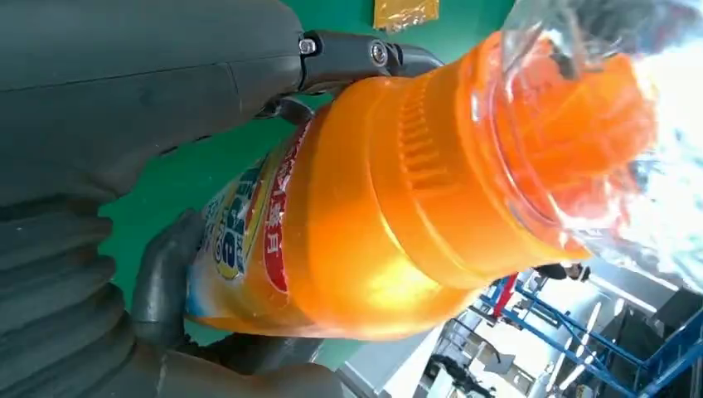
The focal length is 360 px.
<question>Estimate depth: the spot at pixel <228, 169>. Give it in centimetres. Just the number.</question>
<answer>31.5</answer>
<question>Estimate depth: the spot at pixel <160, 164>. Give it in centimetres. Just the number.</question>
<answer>26.2</answer>
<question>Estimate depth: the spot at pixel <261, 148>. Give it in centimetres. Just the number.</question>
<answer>33.2</answer>
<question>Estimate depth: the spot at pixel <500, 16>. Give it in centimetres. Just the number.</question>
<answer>59.6</answer>
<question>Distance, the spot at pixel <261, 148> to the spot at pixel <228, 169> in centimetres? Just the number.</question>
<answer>3.7</answer>
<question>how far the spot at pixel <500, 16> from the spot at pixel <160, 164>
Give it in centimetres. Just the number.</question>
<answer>58.6</answer>
